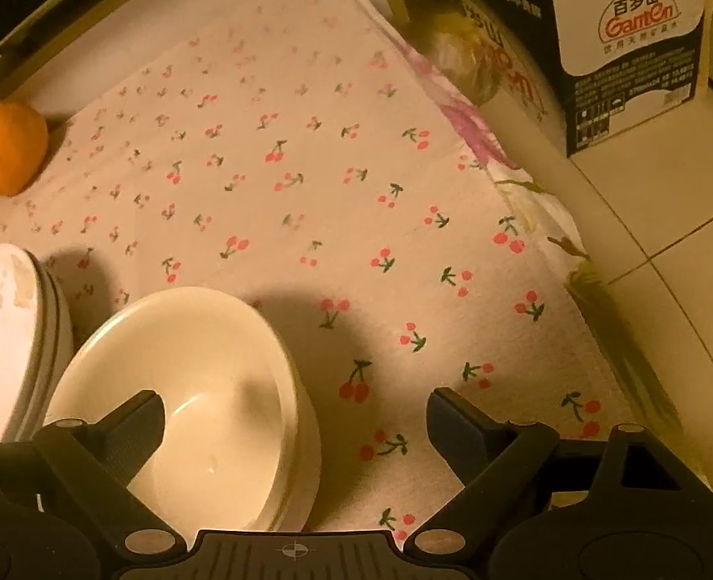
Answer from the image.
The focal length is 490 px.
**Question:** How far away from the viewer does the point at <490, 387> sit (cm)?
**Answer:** 17.0

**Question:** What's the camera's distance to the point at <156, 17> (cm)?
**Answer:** 39.5

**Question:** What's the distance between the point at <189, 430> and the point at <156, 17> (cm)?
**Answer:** 40.9

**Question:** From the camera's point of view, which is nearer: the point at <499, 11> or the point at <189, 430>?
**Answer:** point at <189, 430>

